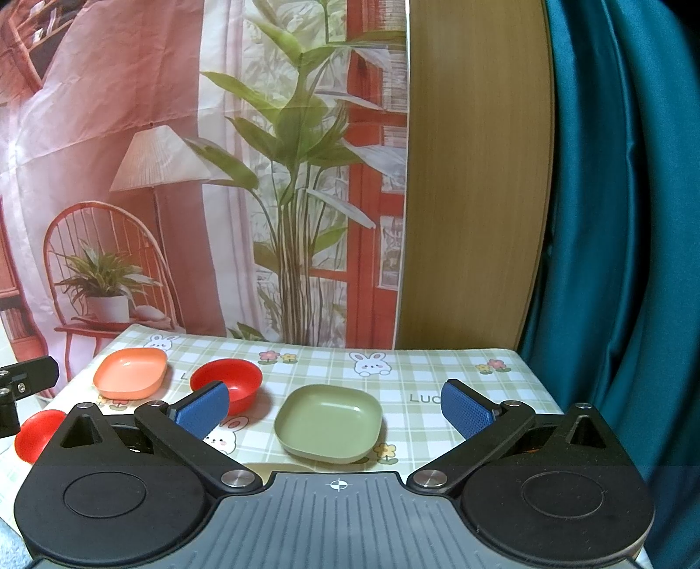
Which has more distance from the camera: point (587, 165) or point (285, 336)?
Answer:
Point (285, 336)
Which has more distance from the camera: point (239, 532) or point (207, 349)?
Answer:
Point (207, 349)
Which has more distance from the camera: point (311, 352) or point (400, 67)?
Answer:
Point (311, 352)
